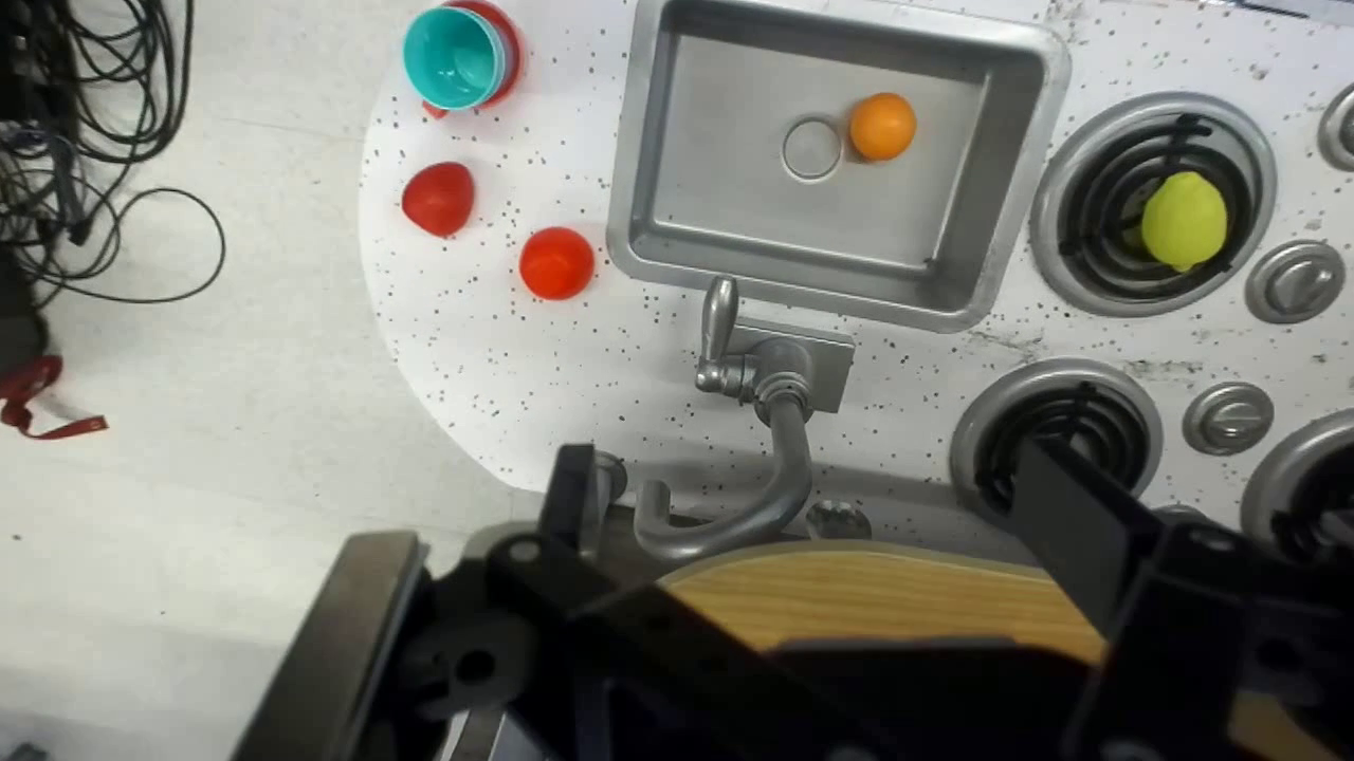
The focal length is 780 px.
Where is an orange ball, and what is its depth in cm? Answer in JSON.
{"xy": [881, 125], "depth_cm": 49.3}
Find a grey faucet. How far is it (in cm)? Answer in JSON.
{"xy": [787, 455], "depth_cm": 40.4}
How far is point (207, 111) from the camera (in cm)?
103.6
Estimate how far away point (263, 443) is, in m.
1.225
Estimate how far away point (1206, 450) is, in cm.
52.5
